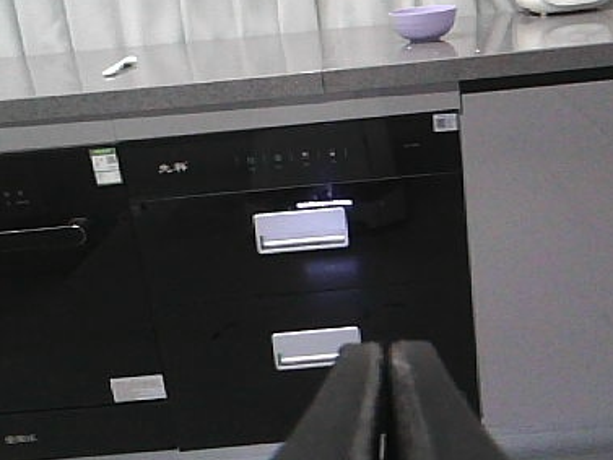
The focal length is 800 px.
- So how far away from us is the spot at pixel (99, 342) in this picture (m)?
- That's 1.6 m.
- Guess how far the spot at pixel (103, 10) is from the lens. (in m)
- 2.0 m or so.
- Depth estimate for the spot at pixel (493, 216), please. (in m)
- Looks like 1.4 m.
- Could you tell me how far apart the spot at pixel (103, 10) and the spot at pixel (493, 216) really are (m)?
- approx 1.1 m
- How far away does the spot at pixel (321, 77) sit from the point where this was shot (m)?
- Close to 1.3 m.
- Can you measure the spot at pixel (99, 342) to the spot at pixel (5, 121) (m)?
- 0.4 m or so.
